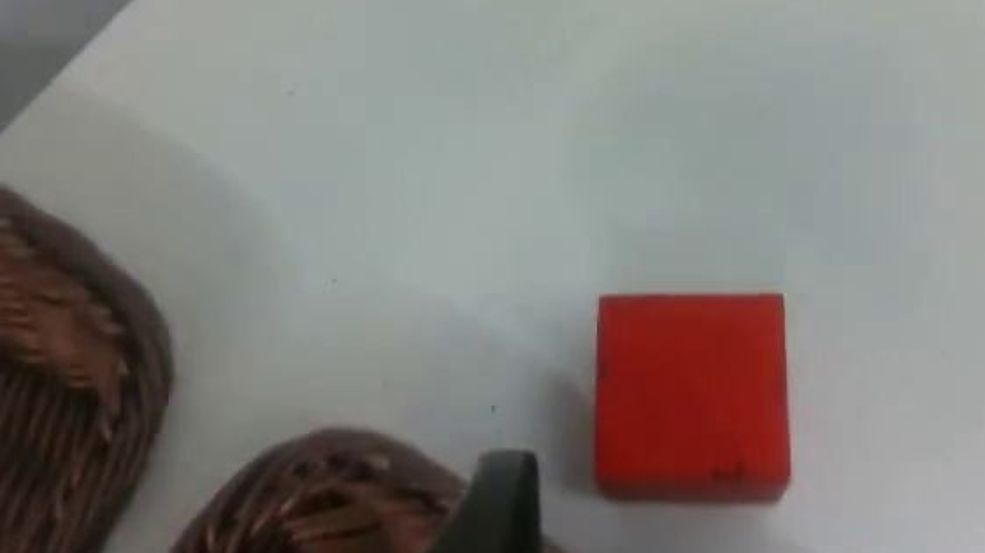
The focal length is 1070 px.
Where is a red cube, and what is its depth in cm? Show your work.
Position in the image: (690, 395)
Endpoints: (691, 294), (691, 501)
Apparent size = 501 - 294 = 207 px
Physical size ≈ 5.7 cm
Depth = focal length × physical size / apparent size = 1070 × 5.7 / 207 = 29.5 cm
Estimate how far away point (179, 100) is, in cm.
38.0
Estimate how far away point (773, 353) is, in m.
0.272
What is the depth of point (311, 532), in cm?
26.3
